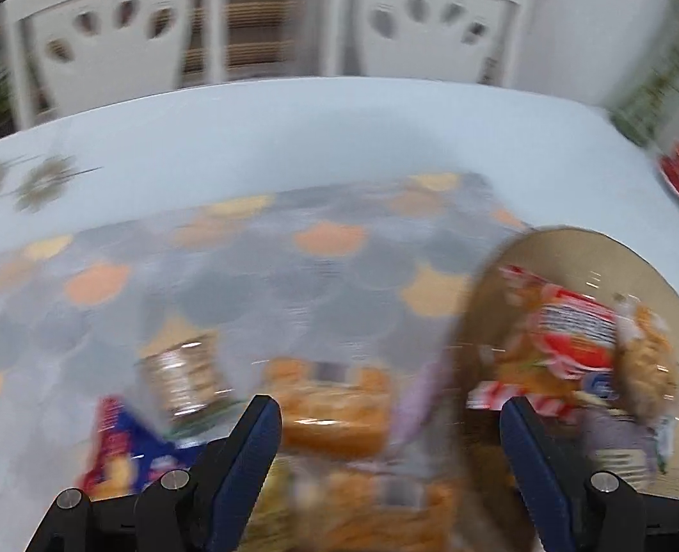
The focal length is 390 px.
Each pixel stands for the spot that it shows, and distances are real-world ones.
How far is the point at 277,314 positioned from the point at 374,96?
0.310 m

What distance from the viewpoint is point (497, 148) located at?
0.427 meters

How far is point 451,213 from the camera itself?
1.149 feet

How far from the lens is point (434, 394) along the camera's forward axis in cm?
25.6

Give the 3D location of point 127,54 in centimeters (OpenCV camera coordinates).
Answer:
(-33.0, -33.5, 46.5)

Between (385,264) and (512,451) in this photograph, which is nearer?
(512,451)

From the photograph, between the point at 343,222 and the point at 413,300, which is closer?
the point at 413,300

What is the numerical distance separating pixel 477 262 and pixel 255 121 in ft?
0.880

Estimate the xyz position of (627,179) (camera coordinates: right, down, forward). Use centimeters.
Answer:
(42.6, -15.5, 46.4)

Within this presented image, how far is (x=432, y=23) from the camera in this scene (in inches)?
20.88

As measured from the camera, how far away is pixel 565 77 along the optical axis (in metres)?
0.567

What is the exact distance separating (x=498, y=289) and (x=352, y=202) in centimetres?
15.8

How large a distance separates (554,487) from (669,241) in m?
0.557

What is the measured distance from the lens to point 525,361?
20.0 centimetres

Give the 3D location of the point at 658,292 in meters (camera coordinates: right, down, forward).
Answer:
(0.273, 0.010, 0.257)

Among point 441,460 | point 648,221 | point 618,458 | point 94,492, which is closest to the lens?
point 618,458

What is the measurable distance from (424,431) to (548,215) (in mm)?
280

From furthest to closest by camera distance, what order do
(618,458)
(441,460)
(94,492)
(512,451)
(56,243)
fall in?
(56,243) > (441,460) > (94,492) > (618,458) > (512,451)

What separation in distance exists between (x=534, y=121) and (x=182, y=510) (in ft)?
1.929

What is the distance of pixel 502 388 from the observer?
0.630 ft

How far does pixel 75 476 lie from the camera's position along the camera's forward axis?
193 millimetres

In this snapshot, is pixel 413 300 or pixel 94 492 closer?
pixel 94 492

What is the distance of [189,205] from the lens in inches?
12.71
